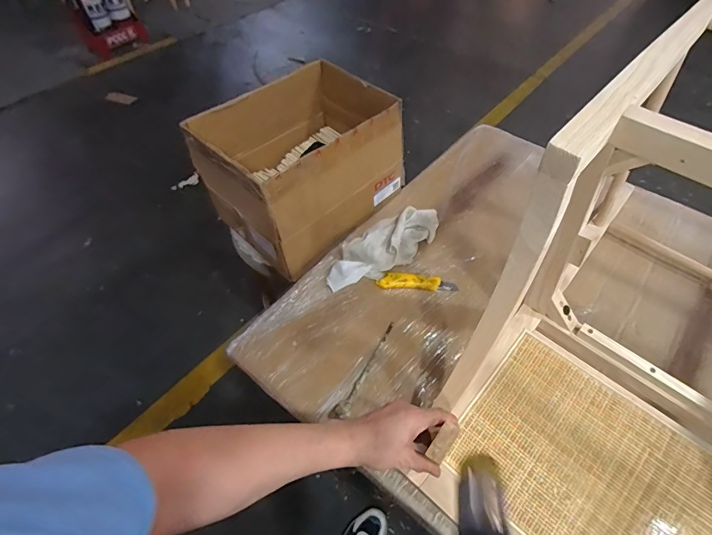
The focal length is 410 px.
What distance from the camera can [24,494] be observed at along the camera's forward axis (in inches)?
10.42

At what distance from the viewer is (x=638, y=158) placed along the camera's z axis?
0.464 meters

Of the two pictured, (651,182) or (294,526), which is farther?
(651,182)

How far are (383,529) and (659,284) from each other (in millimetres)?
1008

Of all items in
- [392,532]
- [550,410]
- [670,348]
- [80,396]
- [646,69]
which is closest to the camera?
[646,69]

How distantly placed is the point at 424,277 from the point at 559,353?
0.308 metres

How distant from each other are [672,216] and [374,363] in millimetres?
856

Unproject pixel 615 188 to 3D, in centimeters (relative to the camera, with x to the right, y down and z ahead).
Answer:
(55.4, -16.9, 83.6)

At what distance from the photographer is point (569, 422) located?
0.641 meters

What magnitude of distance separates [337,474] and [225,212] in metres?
0.961

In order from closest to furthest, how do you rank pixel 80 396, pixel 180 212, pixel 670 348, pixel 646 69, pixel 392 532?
pixel 646 69 → pixel 670 348 → pixel 392 532 → pixel 80 396 → pixel 180 212

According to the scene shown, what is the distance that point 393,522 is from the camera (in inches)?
48.84

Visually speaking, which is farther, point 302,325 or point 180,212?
point 180,212

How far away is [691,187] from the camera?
2131mm

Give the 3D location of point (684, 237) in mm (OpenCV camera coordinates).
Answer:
(799, -74, 941)

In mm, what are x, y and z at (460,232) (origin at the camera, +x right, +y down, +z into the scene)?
(257, -86, 985)

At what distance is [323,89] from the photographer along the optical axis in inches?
42.80

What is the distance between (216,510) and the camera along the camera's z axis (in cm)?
42.2

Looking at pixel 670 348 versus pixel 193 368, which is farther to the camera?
pixel 193 368

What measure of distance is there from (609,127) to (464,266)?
0.512m

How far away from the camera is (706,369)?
733 mm

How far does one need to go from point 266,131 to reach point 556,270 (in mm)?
760

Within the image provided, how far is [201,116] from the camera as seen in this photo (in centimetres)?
89.0
